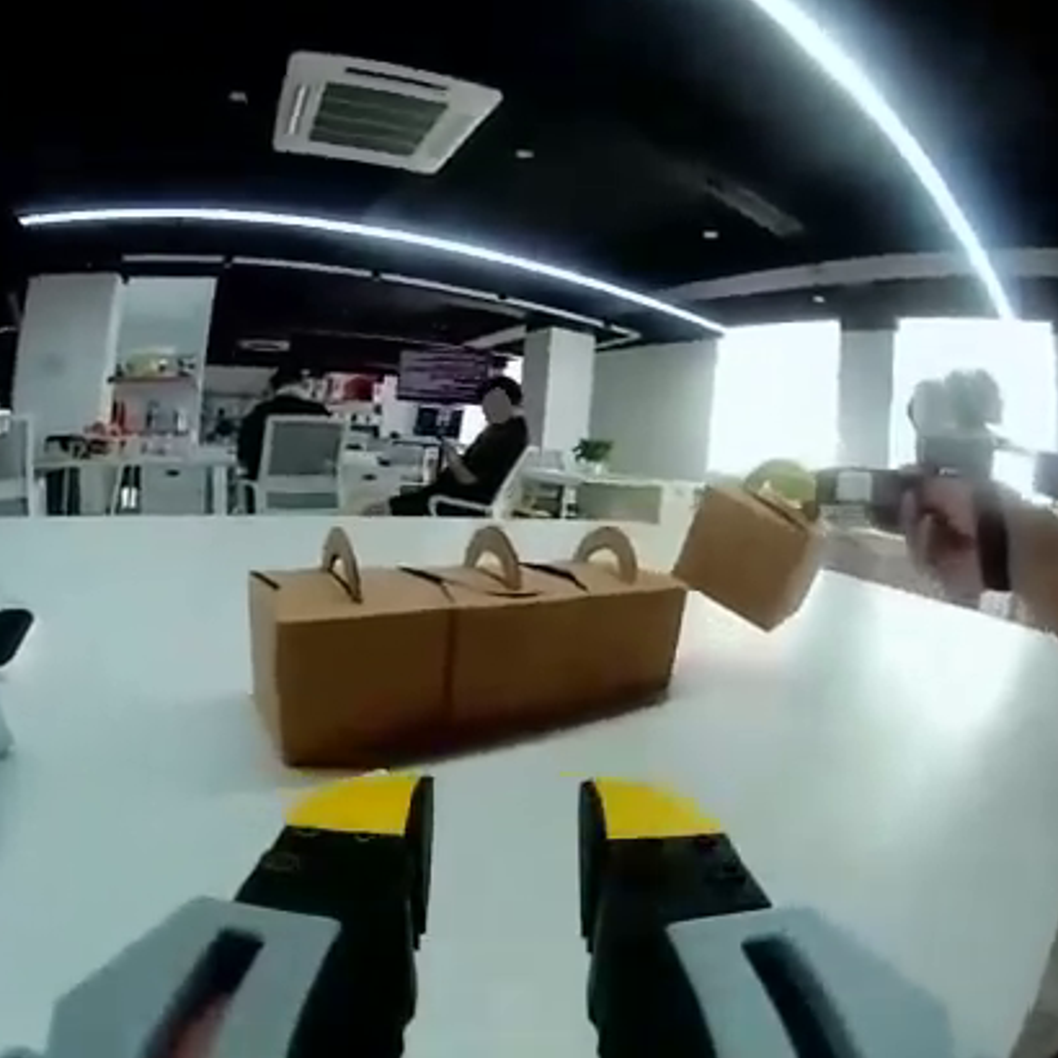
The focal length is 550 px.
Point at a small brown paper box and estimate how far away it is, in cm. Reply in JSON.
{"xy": [512, 674], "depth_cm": 31.8}
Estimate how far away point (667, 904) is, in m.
0.060
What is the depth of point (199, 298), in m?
3.343
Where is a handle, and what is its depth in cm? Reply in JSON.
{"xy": [334, 553], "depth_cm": 31.0}
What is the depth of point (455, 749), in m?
0.295
